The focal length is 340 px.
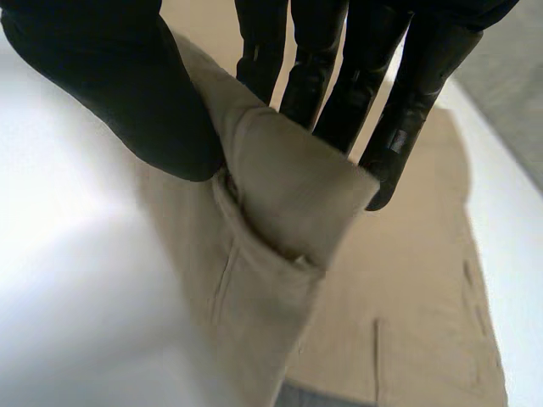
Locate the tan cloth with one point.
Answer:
(280, 187)

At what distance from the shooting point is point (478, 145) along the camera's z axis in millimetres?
587

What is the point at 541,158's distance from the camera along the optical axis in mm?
597

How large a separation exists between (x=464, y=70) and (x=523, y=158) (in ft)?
0.69

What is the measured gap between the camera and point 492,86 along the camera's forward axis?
0.64m

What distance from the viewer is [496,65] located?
631mm

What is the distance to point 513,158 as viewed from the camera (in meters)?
0.63

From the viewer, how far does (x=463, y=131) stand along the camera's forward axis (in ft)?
1.94

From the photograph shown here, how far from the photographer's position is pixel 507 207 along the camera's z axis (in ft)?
1.70

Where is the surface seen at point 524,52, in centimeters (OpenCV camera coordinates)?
(46.1, -26.6, 59.6)

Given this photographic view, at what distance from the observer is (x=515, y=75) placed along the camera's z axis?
61.1 cm

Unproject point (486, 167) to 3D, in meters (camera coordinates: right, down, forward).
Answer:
(0.365, -0.056, 0.555)
